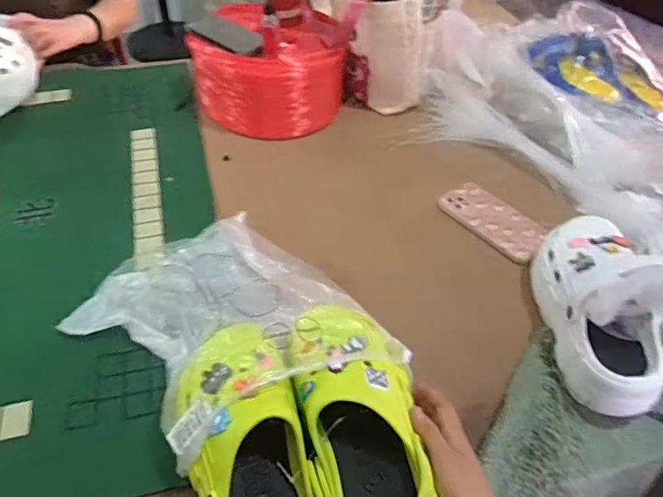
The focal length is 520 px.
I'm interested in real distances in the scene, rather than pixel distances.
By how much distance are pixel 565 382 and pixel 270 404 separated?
0.336 metres

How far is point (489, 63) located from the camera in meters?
0.907

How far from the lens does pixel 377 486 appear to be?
45.9 centimetres

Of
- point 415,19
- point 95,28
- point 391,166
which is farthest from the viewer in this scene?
point 95,28

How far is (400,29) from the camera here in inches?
32.38

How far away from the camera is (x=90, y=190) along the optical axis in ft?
2.544

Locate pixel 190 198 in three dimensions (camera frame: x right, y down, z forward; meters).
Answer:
(-0.213, -0.075, 0.773)

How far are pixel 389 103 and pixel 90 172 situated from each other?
1.705 ft

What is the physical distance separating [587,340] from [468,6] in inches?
78.72

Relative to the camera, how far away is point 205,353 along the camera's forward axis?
49.7 cm

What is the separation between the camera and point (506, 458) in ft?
1.743

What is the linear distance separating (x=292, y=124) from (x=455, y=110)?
0.965ft

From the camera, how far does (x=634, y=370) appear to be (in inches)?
21.68

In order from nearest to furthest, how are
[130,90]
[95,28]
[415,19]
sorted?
1. [415,19]
2. [130,90]
3. [95,28]

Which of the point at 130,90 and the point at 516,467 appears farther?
the point at 130,90

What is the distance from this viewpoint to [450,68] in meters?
0.923

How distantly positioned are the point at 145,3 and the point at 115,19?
3.802 feet

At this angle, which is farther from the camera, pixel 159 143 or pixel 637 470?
pixel 159 143

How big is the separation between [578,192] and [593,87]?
8.88 inches

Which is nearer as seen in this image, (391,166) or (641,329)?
(641,329)

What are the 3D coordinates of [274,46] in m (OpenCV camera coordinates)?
(-0.093, -0.327, 0.832)

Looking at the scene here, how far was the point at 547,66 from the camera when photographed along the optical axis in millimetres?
898

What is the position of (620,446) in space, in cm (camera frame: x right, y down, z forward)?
(30.4, 20.9, 55.6)
